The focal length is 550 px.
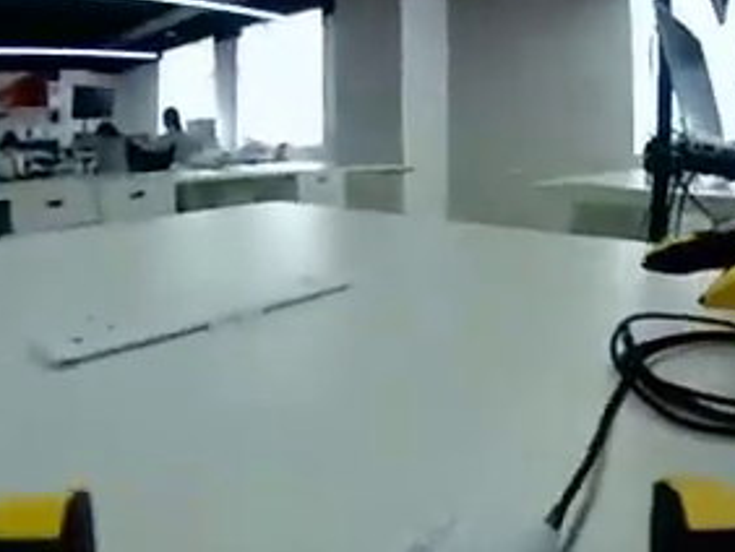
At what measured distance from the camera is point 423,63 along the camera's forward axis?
4.568 m

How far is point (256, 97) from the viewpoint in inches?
237.04

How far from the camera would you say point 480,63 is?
204.27 inches

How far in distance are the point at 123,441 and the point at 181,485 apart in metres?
0.049

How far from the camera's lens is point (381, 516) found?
0.194 meters

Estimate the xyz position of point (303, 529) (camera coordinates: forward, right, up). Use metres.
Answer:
(0.185, -0.023, -0.093)

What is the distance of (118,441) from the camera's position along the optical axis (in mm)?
237

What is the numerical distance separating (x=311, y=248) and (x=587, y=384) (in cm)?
46.7

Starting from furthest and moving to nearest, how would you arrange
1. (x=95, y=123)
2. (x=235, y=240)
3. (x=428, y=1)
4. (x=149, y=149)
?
(x=95, y=123), (x=428, y=1), (x=149, y=149), (x=235, y=240)

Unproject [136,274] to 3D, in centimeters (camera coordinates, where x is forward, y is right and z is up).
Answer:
(56.1, -25.1, -0.1)

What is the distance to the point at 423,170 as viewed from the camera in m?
4.739

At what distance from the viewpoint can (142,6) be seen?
17.077 ft

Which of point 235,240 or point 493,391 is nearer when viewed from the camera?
point 493,391

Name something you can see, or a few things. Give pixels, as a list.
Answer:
- thin black coiled cable (725, 381)

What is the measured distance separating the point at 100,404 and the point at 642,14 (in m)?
5.266

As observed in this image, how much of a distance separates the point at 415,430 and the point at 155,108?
266.63 inches

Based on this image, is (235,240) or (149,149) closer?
(235,240)

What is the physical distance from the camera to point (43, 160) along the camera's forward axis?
5.340m
